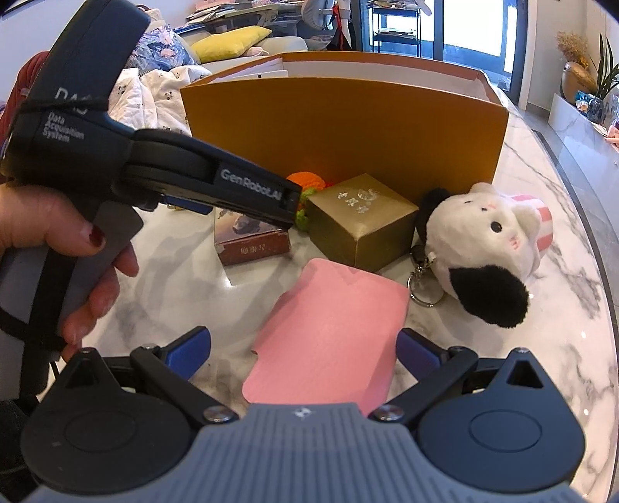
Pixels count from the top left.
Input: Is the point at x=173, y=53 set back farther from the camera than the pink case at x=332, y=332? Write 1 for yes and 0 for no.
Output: 1
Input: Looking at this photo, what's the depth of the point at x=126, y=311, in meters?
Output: 0.202
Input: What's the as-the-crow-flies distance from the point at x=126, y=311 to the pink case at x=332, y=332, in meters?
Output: 0.167
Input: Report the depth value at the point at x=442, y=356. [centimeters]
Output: 8.9
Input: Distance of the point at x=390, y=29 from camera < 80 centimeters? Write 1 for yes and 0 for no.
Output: 0
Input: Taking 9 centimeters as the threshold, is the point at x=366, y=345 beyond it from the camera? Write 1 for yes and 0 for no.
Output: 1
